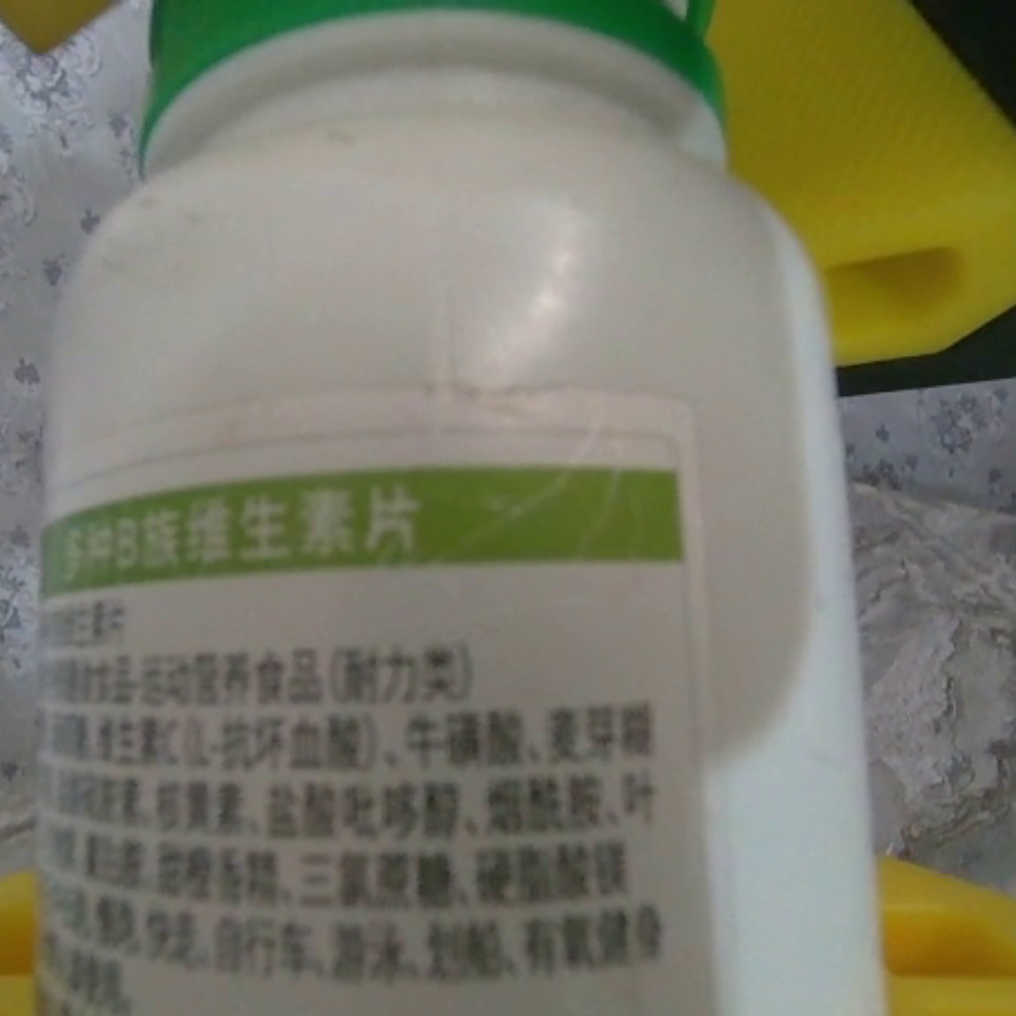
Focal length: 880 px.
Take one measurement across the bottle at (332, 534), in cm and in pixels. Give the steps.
True size ≈ 4.8 cm
Edge pixels: (45, 534), (845, 534)
Size in pixels = 845 − 45 = 800 px
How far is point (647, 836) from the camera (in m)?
0.043
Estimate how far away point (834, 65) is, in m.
0.075
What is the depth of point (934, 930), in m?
0.066
